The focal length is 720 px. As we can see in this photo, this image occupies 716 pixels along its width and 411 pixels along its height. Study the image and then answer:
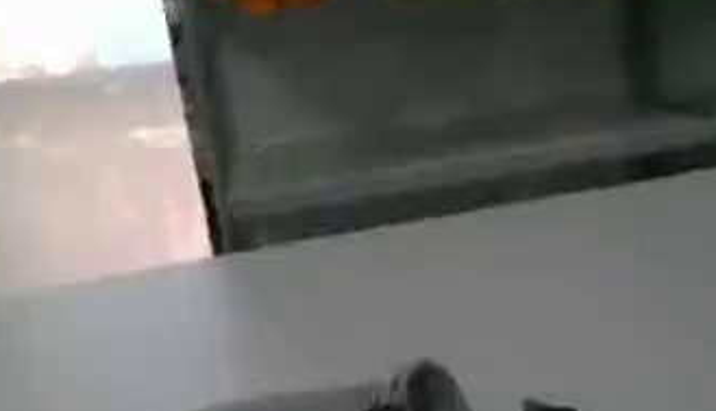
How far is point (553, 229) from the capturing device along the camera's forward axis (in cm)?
58.3

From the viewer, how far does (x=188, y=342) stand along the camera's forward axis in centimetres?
46.5

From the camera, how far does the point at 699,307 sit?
0.402 meters

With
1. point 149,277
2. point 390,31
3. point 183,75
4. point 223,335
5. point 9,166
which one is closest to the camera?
point 223,335

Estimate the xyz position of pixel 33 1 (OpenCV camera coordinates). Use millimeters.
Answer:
(-699, -442, 1654)

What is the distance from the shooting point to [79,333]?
1.675ft

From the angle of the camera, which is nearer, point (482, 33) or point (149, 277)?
point (149, 277)

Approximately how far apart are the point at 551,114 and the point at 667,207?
36.19 inches

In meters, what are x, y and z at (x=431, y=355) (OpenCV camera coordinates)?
(0.042, 0.084, 0.395)

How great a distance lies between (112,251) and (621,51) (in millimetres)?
1278

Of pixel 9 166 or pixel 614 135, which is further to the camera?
pixel 9 166

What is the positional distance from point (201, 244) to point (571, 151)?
3.109 feet

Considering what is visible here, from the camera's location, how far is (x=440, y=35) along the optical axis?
1.532 meters

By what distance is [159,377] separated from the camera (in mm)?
422

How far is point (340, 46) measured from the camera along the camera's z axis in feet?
4.953

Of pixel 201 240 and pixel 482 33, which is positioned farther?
pixel 201 240

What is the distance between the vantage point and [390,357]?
40.1cm

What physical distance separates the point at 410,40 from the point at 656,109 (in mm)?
534

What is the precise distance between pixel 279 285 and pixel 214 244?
55.7cm

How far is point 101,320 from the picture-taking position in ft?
1.732

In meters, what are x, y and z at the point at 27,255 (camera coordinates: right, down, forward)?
(-0.772, 0.120, 1.760)

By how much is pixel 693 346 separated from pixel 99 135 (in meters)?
1.577

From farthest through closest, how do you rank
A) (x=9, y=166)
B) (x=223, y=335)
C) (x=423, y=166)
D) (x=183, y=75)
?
1. (x=9, y=166)
2. (x=423, y=166)
3. (x=183, y=75)
4. (x=223, y=335)
